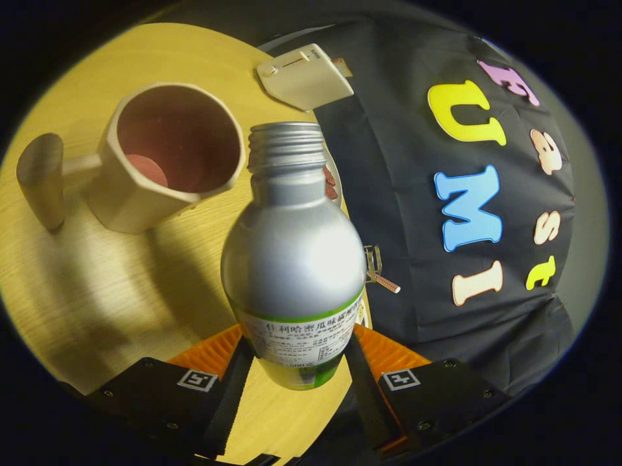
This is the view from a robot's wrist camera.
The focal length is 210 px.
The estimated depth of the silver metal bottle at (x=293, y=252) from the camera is 7.1 cm.
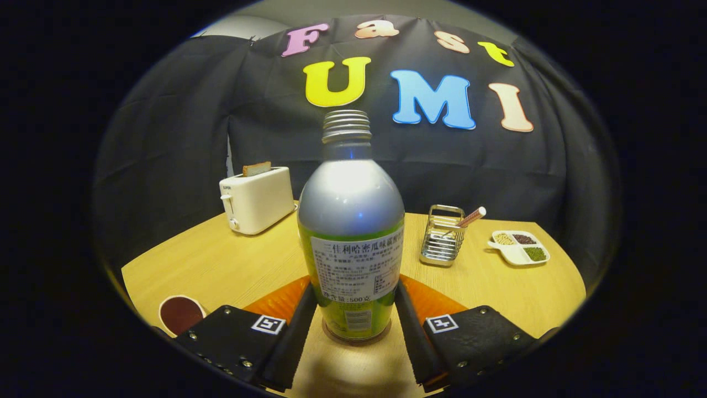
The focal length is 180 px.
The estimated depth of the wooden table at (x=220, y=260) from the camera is 29.7 cm.
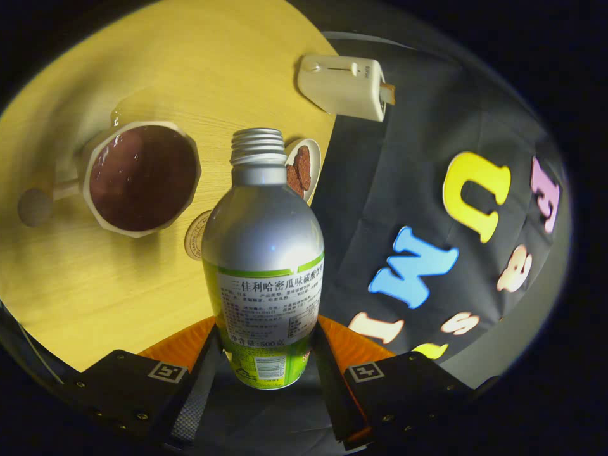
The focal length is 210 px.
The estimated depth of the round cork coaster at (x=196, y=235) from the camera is 30.3 cm.
